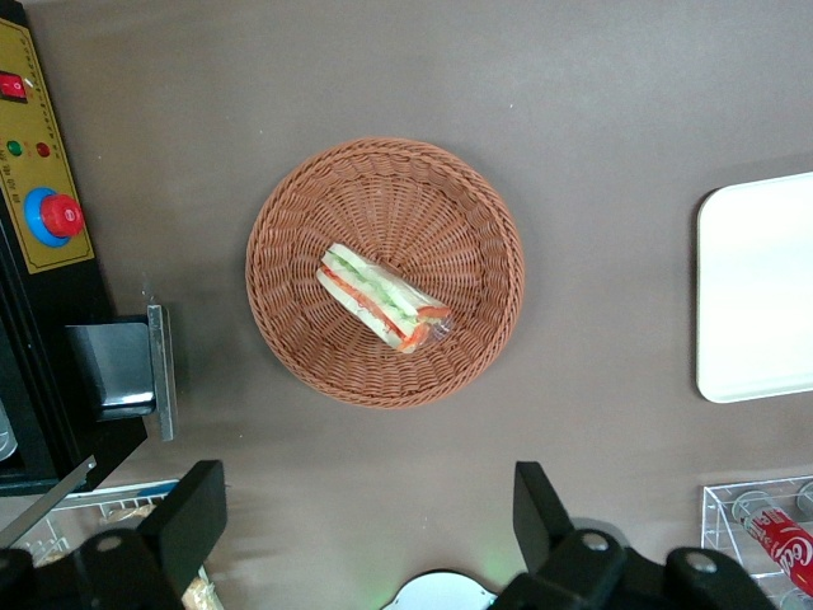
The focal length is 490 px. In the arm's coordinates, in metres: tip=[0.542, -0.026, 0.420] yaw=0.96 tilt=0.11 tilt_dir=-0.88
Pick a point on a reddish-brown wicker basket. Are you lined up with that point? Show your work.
Reddish-brown wicker basket: pixel (402, 202)
Spot straight below the gripper: (407, 259)
Error right in the picture ≈ -0.005 m
Error up in the picture ≈ 0.063 m
Picture right, in the arm's axes = (cos(yaw), sin(yaw)) = (cos(0.96), sin(0.96)) = (0.574, 0.819)
Picture up, in the arm's axes = (-sin(yaw), cos(yaw)) = (-0.819, 0.574)
Move = error right * picture right + error up * picture up = -0.005 * (0.574, 0.819) + 0.063 * (-0.819, 0.574) = (-0.054, 0.032) m
Target = tip + move = (0.542, -0.026) + (-0.054, 0.032) = (0.488, 0.006) m
Length of the move = sqrt((-0.054)^2 + 0.032^2) = 0.063 m
Lined up (within 0.02 m)? 0.063 >= 0.02, so no
